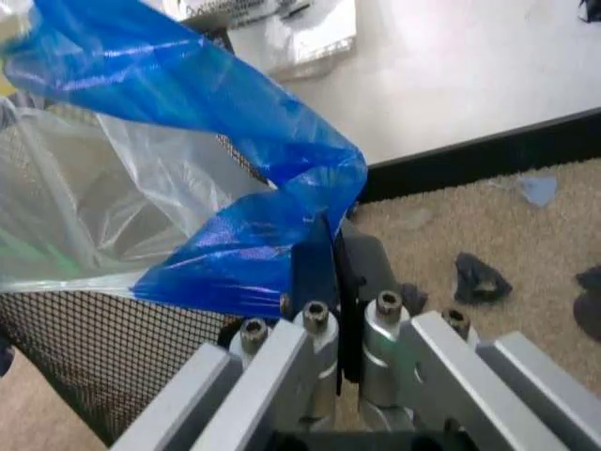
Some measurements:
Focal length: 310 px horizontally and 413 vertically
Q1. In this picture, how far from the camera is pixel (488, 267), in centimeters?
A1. 33.5 cm

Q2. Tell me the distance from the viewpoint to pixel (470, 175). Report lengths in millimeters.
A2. 435 mm

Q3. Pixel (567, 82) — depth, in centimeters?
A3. 36.3 cm

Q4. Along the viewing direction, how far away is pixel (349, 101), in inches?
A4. 18.0 in

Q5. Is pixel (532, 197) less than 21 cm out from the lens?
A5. No

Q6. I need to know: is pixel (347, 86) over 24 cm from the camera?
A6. Yes

